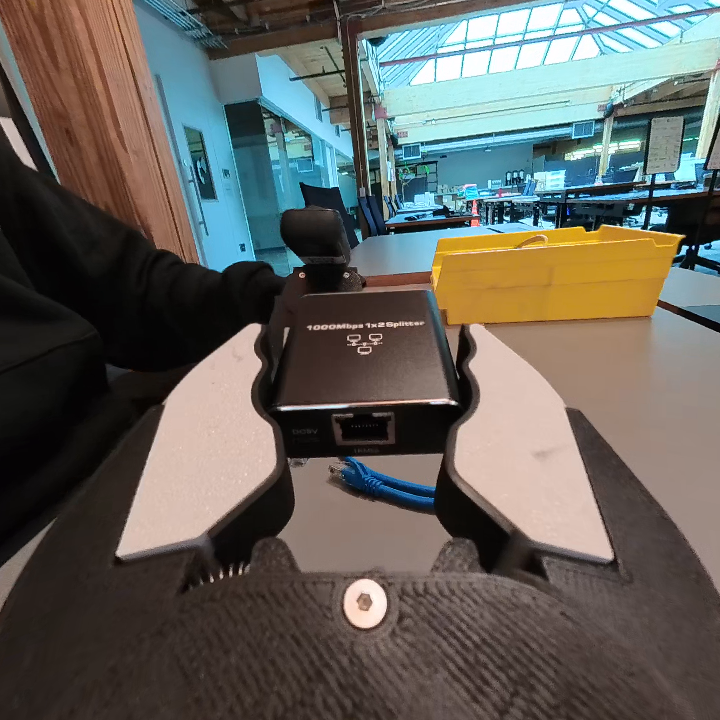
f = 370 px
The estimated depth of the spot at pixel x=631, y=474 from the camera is 73 mm.
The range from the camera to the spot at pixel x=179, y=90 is 4014 mm.
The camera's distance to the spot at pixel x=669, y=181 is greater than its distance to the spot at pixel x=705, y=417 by 3614 mm.
